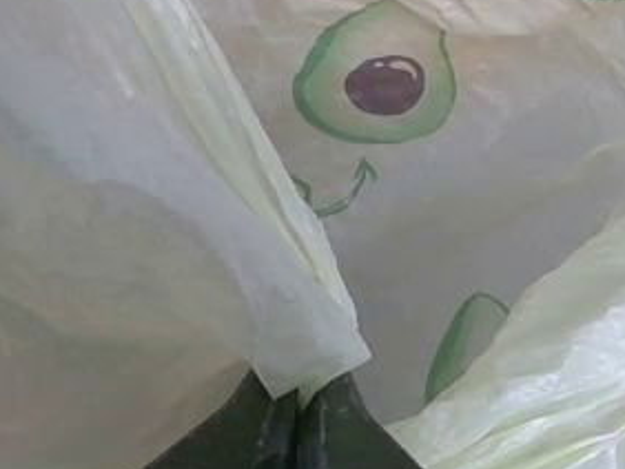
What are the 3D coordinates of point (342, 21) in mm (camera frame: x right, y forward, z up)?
(9, 252, 62)

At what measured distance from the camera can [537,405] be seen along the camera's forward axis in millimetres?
145

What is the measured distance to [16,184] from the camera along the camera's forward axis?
21.6 cm

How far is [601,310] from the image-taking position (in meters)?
0.15

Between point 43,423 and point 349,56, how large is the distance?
5.15 inches

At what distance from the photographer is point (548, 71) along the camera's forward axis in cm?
23.9

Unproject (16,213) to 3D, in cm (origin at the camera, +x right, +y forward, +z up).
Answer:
(-7.3, 21.6, 0.5)

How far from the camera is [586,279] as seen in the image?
0.505 ft

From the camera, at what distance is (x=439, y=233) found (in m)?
0.25

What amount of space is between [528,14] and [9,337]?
16.2 cm

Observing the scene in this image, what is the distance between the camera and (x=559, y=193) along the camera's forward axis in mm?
232

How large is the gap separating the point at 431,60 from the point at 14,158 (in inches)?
4.59

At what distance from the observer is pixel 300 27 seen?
25.4 centimetres

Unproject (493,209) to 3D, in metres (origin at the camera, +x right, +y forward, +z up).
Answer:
(0.051, 0.243, 0.007)

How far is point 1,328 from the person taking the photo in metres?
0.22
